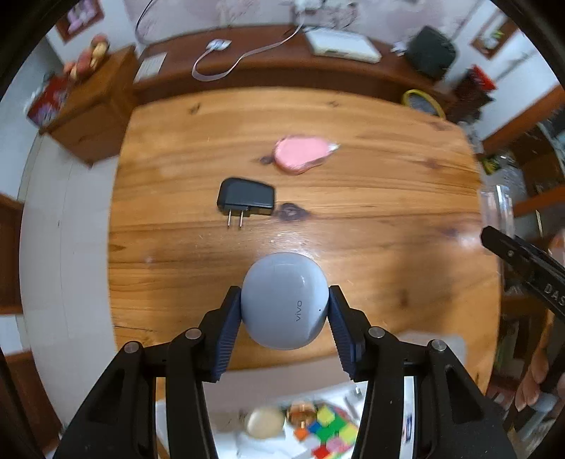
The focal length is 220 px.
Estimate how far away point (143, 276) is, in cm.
20.7
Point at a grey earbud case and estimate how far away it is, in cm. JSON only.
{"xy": [284, 300], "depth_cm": 9.6}
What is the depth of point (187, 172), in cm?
23.4
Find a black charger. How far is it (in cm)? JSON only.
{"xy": [246, 198], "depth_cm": 21.2}
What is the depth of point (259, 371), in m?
0.179
